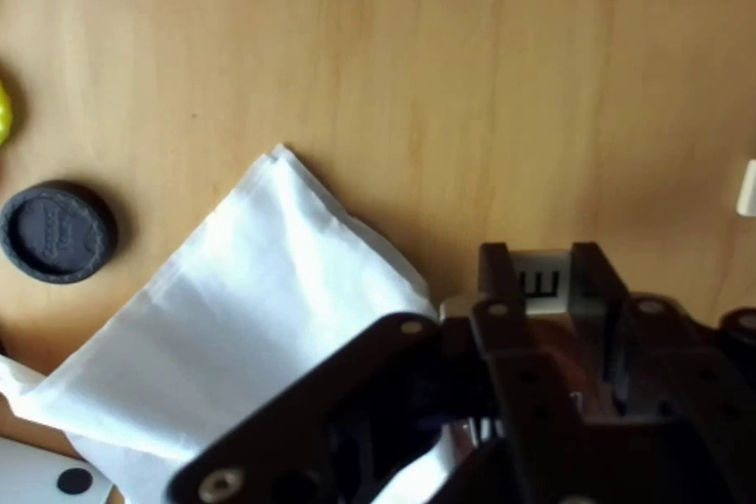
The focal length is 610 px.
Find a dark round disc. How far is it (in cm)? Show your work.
Pixel: (56, 228)
Opposite edges: (20, 269), (95, 193)
Apparent size = sqrt((95 - 20)**2 + (269 - 193)**2) = 107 px
Real size ~ 3.3 cm
Distance = focal length * real size / apparent size = 610 * 3.3 / 107 = 18.8 cm
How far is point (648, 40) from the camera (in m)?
0.180
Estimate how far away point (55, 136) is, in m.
0.180
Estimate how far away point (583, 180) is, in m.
0.193
